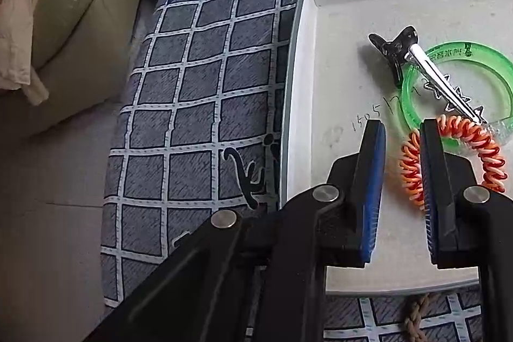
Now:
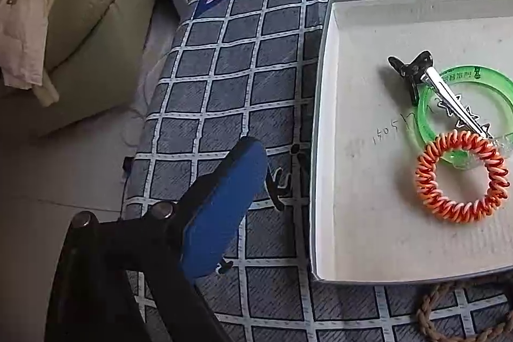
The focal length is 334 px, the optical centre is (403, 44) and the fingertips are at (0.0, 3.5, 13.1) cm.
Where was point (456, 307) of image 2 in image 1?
[450, 314]
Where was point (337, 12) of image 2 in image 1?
out of view
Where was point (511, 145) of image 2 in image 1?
[507, 130]
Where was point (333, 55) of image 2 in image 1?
[310, 34]
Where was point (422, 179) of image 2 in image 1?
[406, 172]
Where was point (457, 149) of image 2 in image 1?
[447, 137]
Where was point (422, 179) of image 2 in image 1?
[407, 172]
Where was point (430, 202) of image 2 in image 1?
[416, 198]
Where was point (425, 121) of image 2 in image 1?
[410, 105]
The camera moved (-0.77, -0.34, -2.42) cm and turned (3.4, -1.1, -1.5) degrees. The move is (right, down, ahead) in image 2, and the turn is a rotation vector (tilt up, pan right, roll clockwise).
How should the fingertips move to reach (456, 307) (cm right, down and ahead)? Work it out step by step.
Match in image 1: (450, 314)
Lens distortion: large, but it mostly cancels out here
Corrected for the turn = (450, 314) rotated by (-3.4, 1.1, 1.5) degrees = (451, 351)
Disparity in y = 351 - 307 = 44 px
Pixels from centre = 351 - 44 = 307 px
Depth = (focal length × move down - pixels from centre × move ahead) / disparity = (334 × (-0.34) - 307 × (-2.42)) / 44 = (-113.56 - (-742.94)) / 44 = 629.38 / 44 = 14.3 cm
Right of the camera ≈ 3.0 cm
Down from the camera ≈ 14.8 cm
Offset = (right, down, depth) - fingertips = (3.0, 14.8, 14.3) - (0.0, 3.5, 13.1) = (3.0, 11.3, 1.2) cm
Between the fingers? no
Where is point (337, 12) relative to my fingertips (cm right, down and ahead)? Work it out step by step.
Match in image 1: out of view, so can't triangulate
Estimated depth ≈ 27.5 cm
Right of the camera ≈ -5.6 cm
Down from the camera ≈ -2.6 cm
Offset = (right, down, depth) - fingertips = (-5.6, -2.6, 27.5) - (0.0, 3.5, 13.1) = (-5.6, -6.1, 14.4) cm
Between the fingers? no
